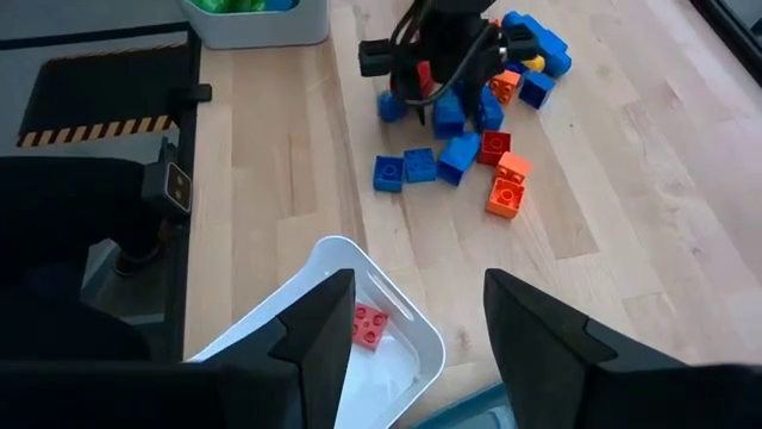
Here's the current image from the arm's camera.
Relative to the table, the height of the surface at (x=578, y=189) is 0 centimeters.
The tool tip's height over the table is 27 centimeters.
